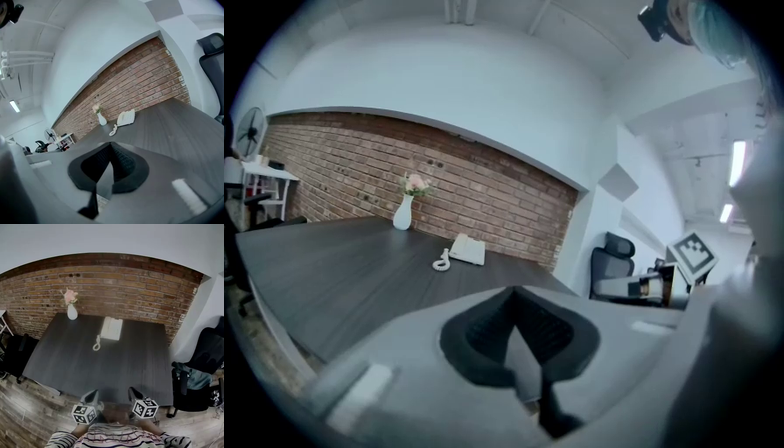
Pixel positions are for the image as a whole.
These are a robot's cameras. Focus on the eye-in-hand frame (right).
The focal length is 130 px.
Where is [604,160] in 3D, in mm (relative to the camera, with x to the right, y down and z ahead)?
(756, -501, 858)

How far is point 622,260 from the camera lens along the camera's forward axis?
86.4 cm

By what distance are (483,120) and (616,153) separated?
0.97 m

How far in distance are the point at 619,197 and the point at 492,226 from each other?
1.14 meters

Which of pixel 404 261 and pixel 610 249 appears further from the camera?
pixel 610 249

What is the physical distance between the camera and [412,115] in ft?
1.87

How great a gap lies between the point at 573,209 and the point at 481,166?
0.83m

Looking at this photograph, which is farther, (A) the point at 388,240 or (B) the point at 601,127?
(B) the point at 601,127

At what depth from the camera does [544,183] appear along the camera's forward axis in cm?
98.5

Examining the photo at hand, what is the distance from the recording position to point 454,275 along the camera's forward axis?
0.43 m

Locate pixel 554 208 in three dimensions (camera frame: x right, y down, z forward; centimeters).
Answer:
(36.4, -11.8, 103.0)

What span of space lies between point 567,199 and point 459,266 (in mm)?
963

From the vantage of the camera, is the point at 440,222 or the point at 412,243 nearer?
the point at 412,243

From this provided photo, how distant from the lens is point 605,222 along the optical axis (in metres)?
0.95

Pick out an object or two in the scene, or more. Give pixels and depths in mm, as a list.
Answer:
- telephone (469, 250): 636 mm

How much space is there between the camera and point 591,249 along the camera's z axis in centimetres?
91.6

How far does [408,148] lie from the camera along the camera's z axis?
693 mm

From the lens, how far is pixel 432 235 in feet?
2.62
